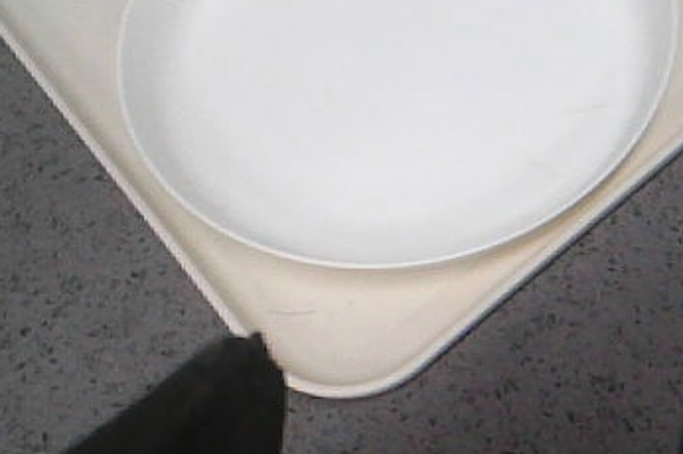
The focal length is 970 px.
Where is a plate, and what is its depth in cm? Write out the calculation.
Position in the image: (395, 46)
Edges: (119, 43), (674, 43)
Apparent span = 674 − 119 = 555 px
Actual span ≈ 18.3 cm
Depth = focal length × actual span / apparent span = 970 × 18.3 / 555 = 32.0 cm
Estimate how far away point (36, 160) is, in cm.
32.9
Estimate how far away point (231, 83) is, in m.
0.336
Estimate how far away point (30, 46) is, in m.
0.347
